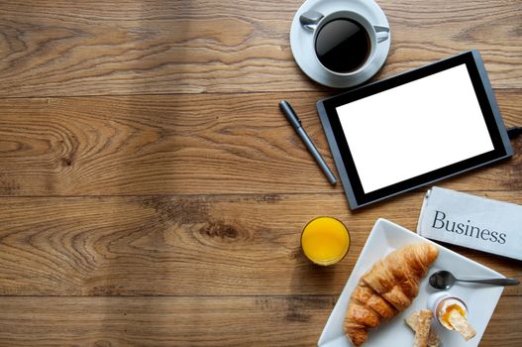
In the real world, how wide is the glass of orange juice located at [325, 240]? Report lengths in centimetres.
About 7.0 cm across.
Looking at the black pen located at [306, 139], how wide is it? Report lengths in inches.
Approximately 0.4 in.
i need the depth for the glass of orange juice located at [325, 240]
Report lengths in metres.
About 1.119 m.
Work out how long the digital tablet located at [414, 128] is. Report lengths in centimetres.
That's around 25.1 cm.
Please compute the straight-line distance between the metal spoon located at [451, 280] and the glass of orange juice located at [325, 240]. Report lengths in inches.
It comes to 7.4 in.
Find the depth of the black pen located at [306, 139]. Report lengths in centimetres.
Maybe 113.7 cm.
